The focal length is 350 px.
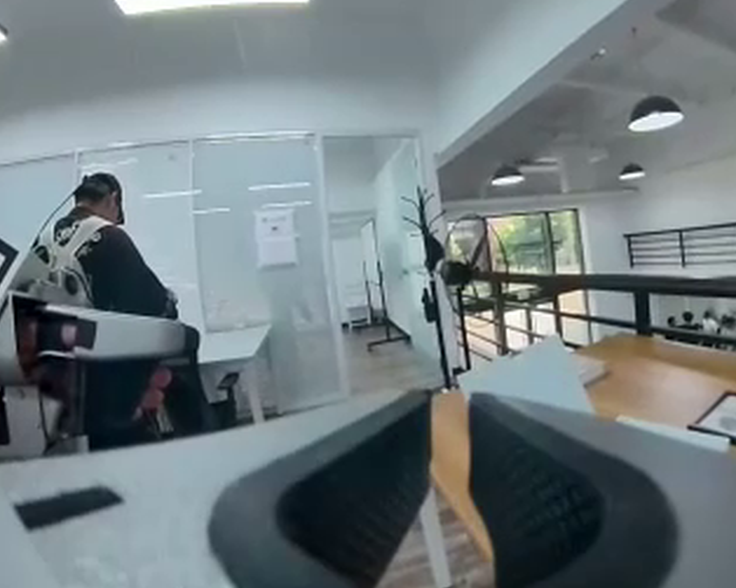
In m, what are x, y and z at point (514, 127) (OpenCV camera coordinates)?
(2.552, -2.969, 5.505)

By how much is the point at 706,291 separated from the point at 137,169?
12.672ft

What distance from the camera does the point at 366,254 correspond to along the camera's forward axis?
19.147 ft

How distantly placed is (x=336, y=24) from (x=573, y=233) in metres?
6.712

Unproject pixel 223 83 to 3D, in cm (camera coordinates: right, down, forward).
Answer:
(-135.8, -177.3, 280.3)

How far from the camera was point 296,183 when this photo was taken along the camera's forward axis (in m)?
3.027

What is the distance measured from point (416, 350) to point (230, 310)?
222.2 centimetres

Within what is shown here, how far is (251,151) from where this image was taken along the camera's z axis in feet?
9.605

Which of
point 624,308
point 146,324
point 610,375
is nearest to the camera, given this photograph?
point 146,324

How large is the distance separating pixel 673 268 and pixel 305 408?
7.522m

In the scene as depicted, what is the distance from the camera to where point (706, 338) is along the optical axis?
0.970 meters

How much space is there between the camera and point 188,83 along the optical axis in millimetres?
2761

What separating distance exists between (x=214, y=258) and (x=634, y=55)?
5.440 meters

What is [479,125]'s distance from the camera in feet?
7.837

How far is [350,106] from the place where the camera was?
2.992m

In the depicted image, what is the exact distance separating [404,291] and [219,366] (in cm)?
269.9

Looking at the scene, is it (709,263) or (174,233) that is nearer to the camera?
(174,233)

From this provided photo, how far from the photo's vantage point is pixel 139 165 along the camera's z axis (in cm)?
281.0

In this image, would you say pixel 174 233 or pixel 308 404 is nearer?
pixel 174 233

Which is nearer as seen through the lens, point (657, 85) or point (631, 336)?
point (631, 336)

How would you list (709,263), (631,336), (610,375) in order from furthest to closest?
1. (709,263)
2. (631,336)
3. (610,375)

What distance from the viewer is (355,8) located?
2.694 metres

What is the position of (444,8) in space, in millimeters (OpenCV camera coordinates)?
(555, -2508, 2460)
